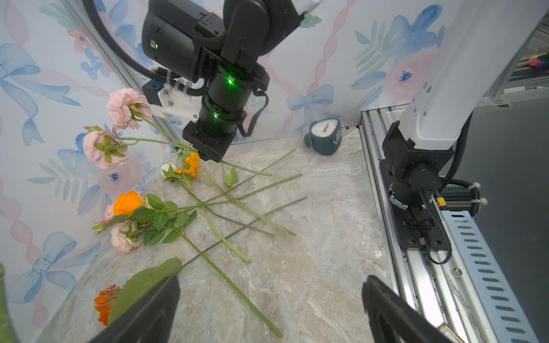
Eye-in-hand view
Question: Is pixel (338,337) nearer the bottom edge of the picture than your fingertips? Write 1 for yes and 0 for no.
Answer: 1.

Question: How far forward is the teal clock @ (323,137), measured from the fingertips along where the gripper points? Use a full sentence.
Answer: Ignoring sideways offset, the teal clock @ (323,137) is ahead of the fingertips along the approach axis by 41.4 centimetres.

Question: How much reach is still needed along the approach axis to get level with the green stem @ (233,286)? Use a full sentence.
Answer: Counting only the direction the gripper points, the green stem @ (233,286) is ahead of the jaw tips by 17.1 centimetres.

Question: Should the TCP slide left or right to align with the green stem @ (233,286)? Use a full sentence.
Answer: Horizontally, the green stem @ (233,286) is offset from the gripper to the left.

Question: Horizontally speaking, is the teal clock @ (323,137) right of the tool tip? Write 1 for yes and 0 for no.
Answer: 1

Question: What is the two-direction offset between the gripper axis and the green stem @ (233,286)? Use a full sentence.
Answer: The in-plane displacement from the gripper axis to the green stem @ (233,286) amounts to 7.0 centimetres to the left and 25.0 centimetres down.

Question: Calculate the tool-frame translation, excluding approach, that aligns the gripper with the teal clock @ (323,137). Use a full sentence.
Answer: To line the gripper up with the teal clock @ (323,137) in its own frame, it should move 13.4 centimetres to the right and 5.4 centimetres down.

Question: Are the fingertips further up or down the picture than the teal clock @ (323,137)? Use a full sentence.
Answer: In the picture, the fingertips appear further down.

